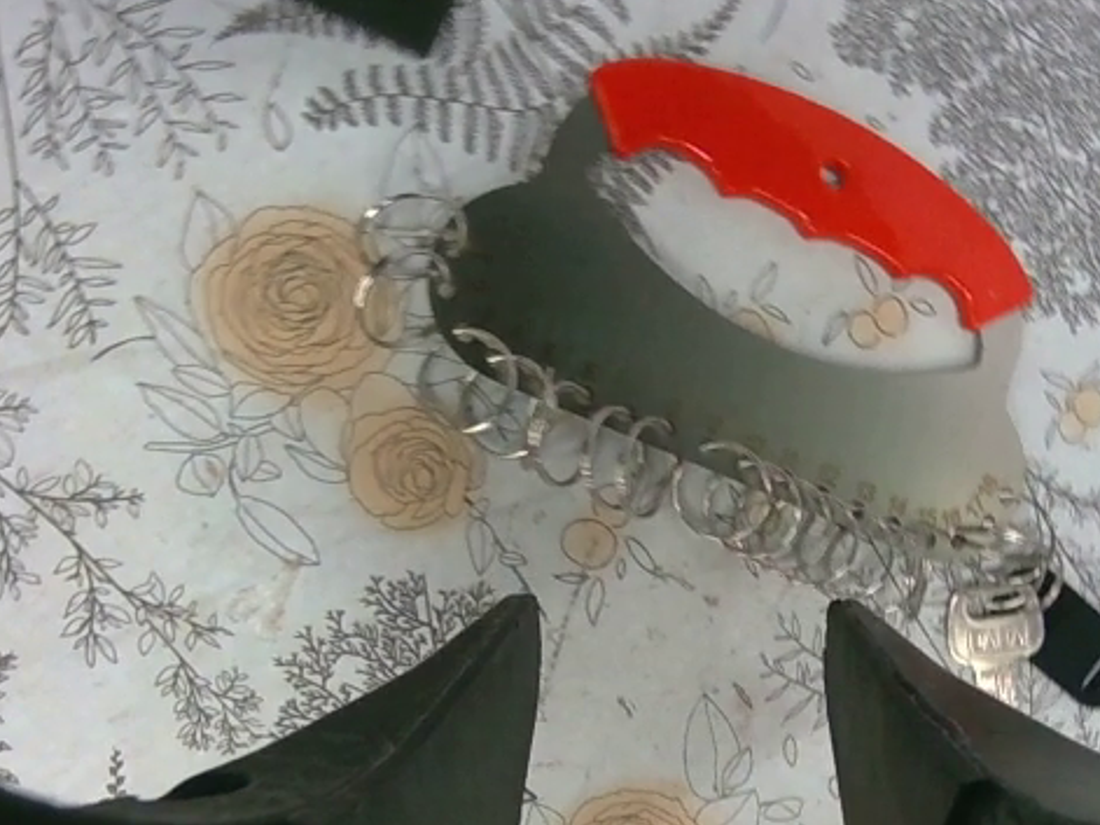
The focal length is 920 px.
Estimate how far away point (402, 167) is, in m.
0.193
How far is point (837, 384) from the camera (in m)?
0.218
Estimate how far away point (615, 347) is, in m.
0.203
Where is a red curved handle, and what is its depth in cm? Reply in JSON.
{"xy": [767, 146], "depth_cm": 20.6}
